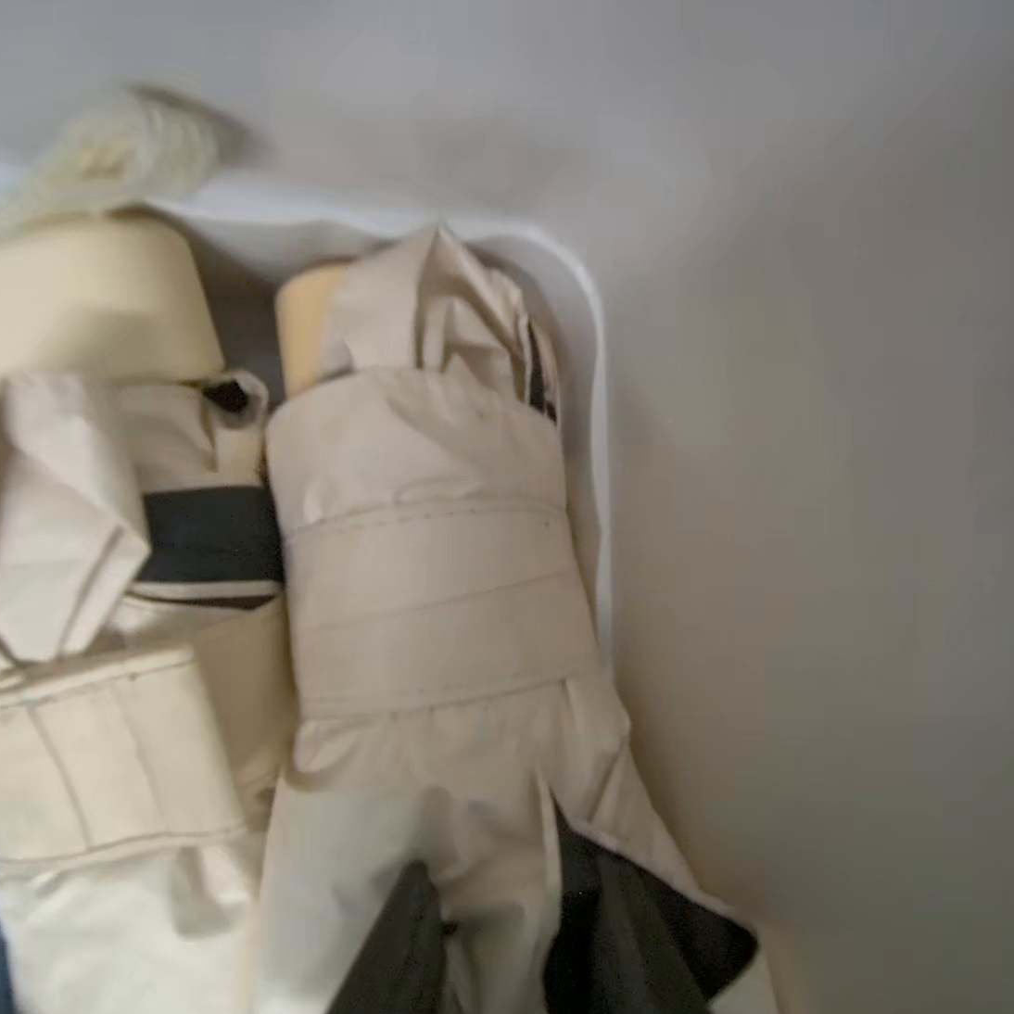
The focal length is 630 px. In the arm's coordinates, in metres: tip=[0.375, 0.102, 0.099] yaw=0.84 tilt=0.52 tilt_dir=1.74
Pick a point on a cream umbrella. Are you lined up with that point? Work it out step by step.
Cream umbrella: at (426, 577)
Going straight down, the gripper lands at: (521, 908)
Offset right in the image ≈ -0.012 m
Offset up in the image ≈ 0.046 m
Image right, in the arm's axes = (cos(yaw), sin(yaw)) = (cos(0.84), sin(0.84)) = (0.667, 0.745)
Image up, in the arm's axes = (-sin(yaw), cos(yaw)) = (-0.745, 0.667)
Move = offset right * image right + offset up * image up = -0.012 * (0.667, 0.745) + 0.046 * (-0.745, 0.667) = (-0.042, 0.022) m
Target = tip + move = (0.375, 0.102) + (-0.042, 0.022) = (0.333, 0.124) m
Length of the move = sqrt((-0.042)^2 + 0.022^2) = 0.047 m
Lined up (within 0.02 m)? 0.047 >= 0.02, so no
